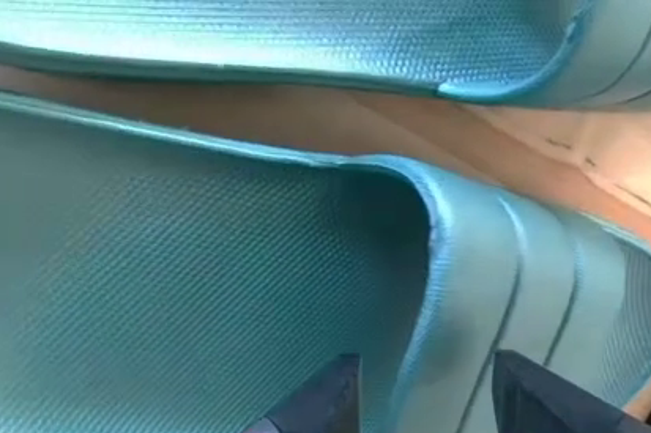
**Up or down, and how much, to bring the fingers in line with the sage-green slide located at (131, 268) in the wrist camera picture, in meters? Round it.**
up 0.01 m

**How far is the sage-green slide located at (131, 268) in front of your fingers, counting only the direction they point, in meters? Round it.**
about 0.03 m

